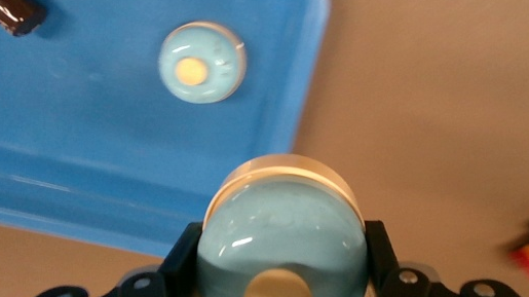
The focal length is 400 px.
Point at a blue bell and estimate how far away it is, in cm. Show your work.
Pixel: (285, 240)
Endpoints: (198, 246), (366, 246)
Apparent span = 366 - 198 = 168 px
True span ≈ 5.5 cm
Depth = focal length * true span / apparent span = 400 * 5.5 / 168 = 13.1 cm
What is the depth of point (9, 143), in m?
0.341
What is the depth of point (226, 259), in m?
0.122
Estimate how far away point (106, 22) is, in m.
0.317
